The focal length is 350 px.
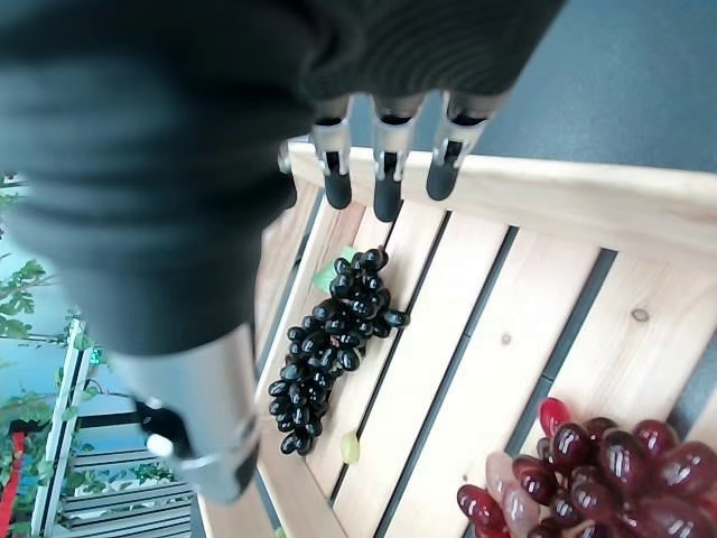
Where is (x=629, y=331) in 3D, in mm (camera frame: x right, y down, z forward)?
(156, 24, 193)

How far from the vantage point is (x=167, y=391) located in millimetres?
66

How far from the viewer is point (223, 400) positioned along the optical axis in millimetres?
72

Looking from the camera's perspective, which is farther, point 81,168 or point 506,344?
point 506,344

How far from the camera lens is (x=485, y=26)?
6.5 cm

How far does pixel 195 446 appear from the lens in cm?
7.4

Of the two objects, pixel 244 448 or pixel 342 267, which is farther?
pixel 342 267

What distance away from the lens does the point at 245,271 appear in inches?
2.44

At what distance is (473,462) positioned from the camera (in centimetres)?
24.4

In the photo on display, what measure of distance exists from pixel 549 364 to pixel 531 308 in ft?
0.119

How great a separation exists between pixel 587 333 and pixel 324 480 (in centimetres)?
27.1

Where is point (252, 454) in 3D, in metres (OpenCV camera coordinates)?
(-0.021, 0.040, 0.085)

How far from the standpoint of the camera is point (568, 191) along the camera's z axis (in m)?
0.164

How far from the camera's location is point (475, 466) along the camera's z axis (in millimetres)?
241

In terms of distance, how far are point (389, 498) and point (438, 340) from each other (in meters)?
0.138

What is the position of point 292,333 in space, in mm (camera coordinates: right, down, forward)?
(-48, 47, 352)

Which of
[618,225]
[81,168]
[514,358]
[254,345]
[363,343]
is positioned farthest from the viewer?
[363,343]

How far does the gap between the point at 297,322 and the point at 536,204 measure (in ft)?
0.827

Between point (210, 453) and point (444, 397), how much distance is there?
22.6cm

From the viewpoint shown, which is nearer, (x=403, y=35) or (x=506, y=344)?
(x=403, y=35)

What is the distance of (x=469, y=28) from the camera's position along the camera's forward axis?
0.213ft

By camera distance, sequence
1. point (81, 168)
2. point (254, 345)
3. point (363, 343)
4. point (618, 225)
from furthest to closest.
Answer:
1. point (363, 343)
2. point (618, 225)
3. point (254, 345)
4. point (81, 168)

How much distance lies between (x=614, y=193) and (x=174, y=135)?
17.3 cm
